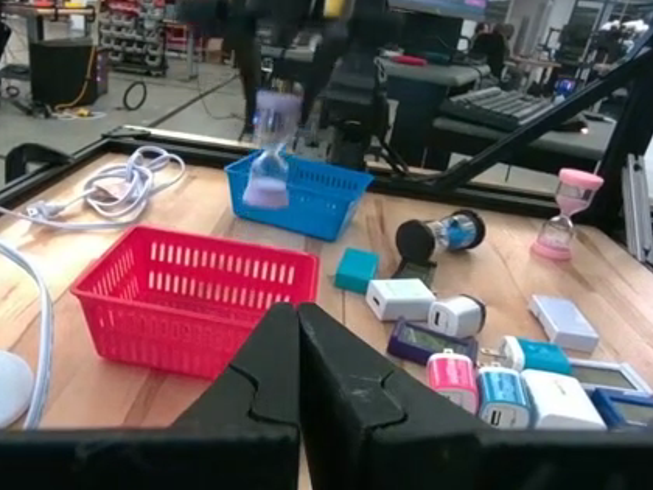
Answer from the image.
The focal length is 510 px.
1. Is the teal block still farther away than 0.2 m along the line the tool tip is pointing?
Yes.
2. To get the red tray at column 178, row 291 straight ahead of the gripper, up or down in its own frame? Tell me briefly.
Move down.
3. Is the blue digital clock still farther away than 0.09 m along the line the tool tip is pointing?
Yes.
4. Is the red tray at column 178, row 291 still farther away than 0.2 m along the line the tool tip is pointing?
Yes.
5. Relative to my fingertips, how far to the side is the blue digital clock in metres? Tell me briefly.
Estimate: 0.240 m to the right.
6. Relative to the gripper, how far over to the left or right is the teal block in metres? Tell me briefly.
About 0.088 m to the right, I think.
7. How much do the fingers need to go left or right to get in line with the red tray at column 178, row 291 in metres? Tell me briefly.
Best guess: 0.073 m to the left.
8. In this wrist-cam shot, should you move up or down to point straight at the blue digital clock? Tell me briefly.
I'd say down.
